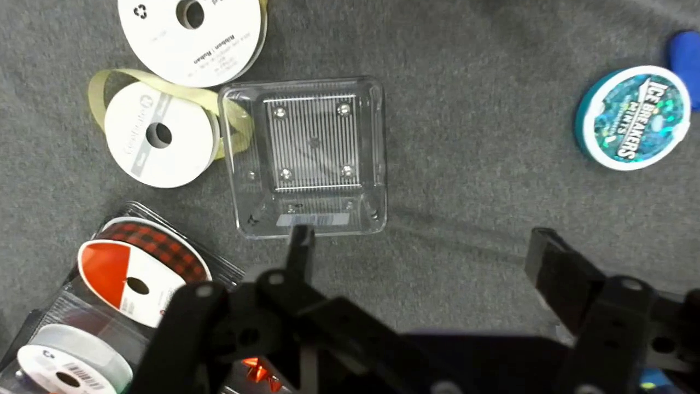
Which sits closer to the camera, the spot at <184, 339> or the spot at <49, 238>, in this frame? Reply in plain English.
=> In this photo, of the spot at <184, 339> and the spot at <49, 238>, the one closer to the camera is the spot at <184, 339>.
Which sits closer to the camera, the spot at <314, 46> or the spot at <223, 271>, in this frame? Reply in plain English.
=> In this photo, of the spot at <314, 46> and the spot at <223, 271>, the one closer to the camera is the spot at <314, 46>.
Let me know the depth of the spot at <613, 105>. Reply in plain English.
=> The range from the camera to the spot at <613, 105> is 29.5 centimetres.
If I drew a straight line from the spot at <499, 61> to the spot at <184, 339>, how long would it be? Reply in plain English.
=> Measured in 3D, the distance from the spot at <499, 61> to the spot at <184, 339> is 29.5 centimetres.
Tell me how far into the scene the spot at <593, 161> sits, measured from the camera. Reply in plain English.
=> From the viewpoint of this photo, the spot at <593, 161> is 32.6 centimetres away.
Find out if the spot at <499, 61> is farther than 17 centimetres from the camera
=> Yes
